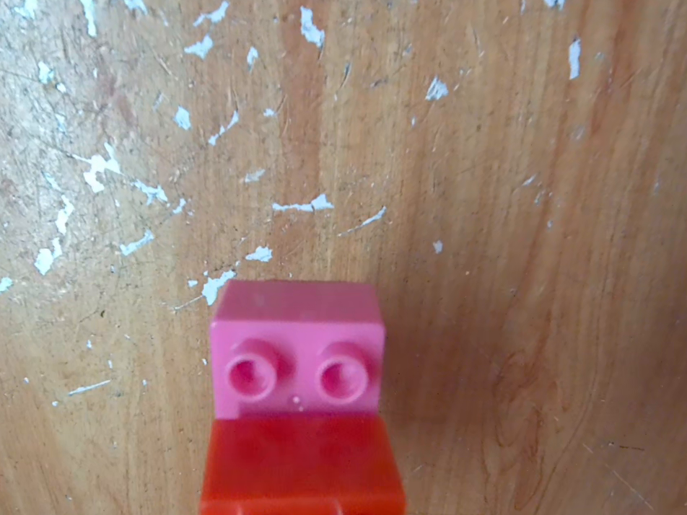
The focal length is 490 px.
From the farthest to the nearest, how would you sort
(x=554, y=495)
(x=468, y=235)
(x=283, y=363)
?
(x=554, y=495)
(x=468, y=235)
(x=283, y=363)

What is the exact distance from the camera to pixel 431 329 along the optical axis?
19.7cm

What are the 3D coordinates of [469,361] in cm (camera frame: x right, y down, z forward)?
(5.1, 4.1, 20.3)

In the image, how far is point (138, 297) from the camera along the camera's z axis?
0.186 metres

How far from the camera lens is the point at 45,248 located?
178mm

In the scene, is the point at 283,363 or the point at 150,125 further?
the point at 150,125

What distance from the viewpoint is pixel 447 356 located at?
201mm

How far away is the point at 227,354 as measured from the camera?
0.260 feet

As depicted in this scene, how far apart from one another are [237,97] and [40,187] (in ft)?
0.259

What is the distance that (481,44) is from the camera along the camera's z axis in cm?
16.7

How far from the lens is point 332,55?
16.5 centimetres

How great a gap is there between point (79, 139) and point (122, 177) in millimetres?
18

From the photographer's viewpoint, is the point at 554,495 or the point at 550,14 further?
the point at 554,495

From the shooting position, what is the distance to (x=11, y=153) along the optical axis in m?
0.167

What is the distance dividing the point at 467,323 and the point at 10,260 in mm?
181

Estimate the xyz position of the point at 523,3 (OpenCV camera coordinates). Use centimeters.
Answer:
(5.4, -7.2, 16.4)

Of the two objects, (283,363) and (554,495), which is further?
(554,495)

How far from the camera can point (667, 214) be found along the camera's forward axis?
7.41 inches

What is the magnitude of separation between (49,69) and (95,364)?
106 millimetres

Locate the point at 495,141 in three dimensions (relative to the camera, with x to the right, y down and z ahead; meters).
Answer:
(0.051, -0.036, 0.176)

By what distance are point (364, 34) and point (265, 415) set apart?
0.406ft

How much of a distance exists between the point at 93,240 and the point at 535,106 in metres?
0.163

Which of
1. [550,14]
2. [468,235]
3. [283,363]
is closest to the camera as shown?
[283,363]
